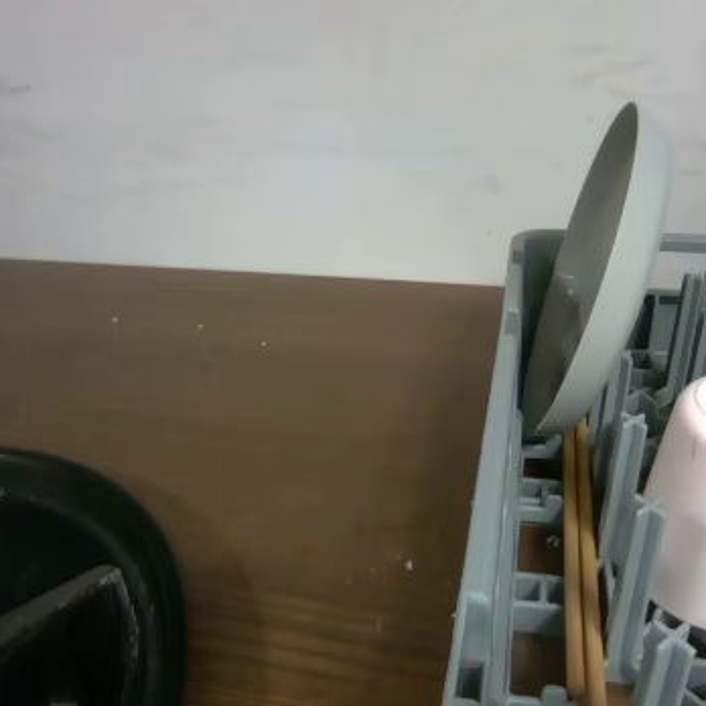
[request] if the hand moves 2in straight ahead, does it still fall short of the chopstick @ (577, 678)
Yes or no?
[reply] Yes.
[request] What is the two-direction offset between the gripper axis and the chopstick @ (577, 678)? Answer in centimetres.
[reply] Right by 5cm, down by 13cm.
